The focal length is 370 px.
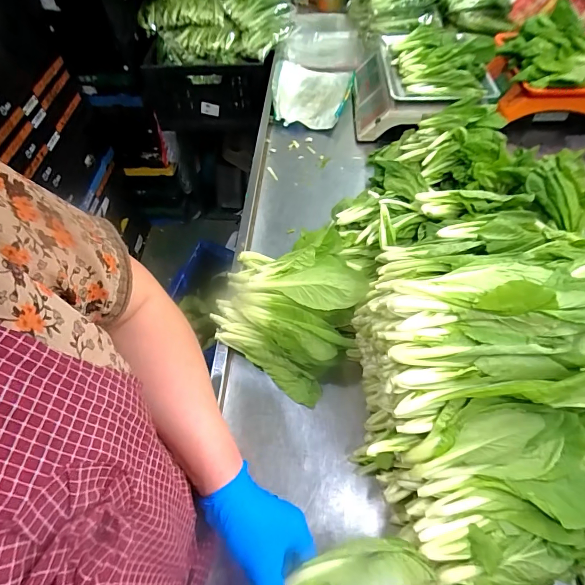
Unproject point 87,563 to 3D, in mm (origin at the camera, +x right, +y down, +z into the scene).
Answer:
(-110, 145, 196)

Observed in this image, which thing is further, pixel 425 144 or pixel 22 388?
pixel 425 144

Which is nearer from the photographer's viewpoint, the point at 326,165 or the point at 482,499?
the point at 482,499

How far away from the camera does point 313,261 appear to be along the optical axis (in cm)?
61.1

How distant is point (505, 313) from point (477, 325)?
0.03 m

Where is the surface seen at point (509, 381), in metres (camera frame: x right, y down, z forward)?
(0.226, 0.092, 0.380)

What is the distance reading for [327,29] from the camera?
3.974 feet

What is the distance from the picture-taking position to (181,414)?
356mm

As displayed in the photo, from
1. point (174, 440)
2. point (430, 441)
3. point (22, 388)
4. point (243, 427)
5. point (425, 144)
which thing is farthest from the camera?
point (425, 144)

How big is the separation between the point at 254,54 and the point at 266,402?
104.9cm

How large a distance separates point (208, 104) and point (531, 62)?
894mm

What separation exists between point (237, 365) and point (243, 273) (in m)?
0.16

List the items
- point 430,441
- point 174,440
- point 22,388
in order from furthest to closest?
point 430,441, point 174,440, point 22,388

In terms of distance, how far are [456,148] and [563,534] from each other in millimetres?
682

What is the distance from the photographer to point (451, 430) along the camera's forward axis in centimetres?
38.7

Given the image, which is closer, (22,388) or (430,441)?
(22,388)

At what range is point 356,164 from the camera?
0.88 m

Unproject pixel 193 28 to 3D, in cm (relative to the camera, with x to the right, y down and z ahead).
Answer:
(-29.3, -77.9, 108.0)

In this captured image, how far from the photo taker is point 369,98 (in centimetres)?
95.8

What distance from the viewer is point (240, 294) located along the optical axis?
604 millimetres

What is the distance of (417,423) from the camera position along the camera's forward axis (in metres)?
0.40

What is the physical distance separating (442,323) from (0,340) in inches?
14.85

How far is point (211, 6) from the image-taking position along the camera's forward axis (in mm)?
1062
